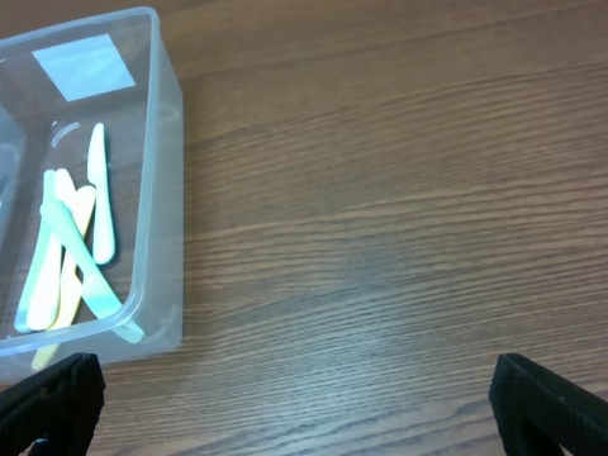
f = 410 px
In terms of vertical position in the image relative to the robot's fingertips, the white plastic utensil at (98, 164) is further up.
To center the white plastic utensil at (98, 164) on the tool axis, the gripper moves 20.1 cm to the left and 4.6 cm down.
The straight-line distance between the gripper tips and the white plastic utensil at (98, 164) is 39.7 cm.
